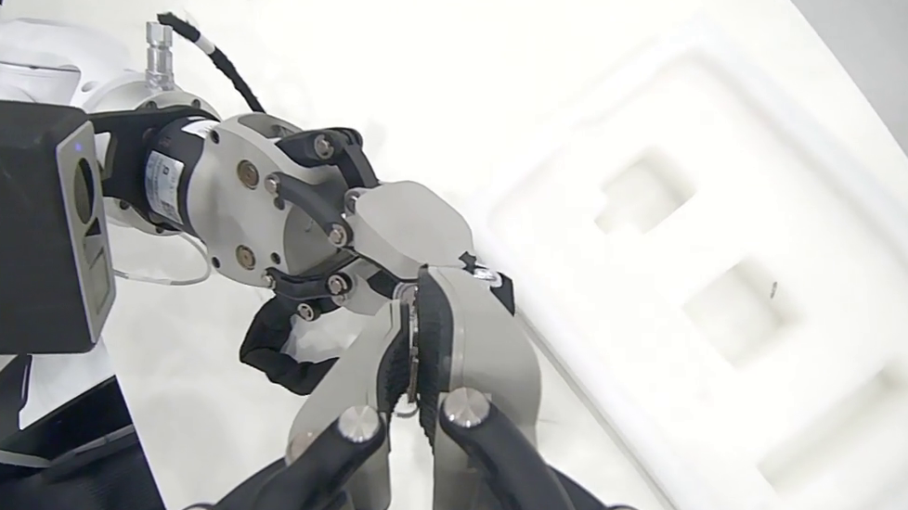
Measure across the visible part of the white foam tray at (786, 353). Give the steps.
Actual size ≈ 20.6 cm
Edge pixels: (606, 423), (886, 194)
Size in the image = √((886 − 606)² + (423 − 194)²) = 362 px
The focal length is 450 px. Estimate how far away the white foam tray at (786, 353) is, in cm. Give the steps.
Distance = focal length × actual size ÷ size in the image = 450 × 20.6 ÷ 362 = 25.6 cm
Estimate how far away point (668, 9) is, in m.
0.29
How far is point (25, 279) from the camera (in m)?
0.11
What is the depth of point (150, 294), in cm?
38.1
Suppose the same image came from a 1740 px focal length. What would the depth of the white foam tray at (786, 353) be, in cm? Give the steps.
Distance = focal length × actual size ÷ size in the image = 1740 × 20.6 ÷ 362 = 99.0 cm
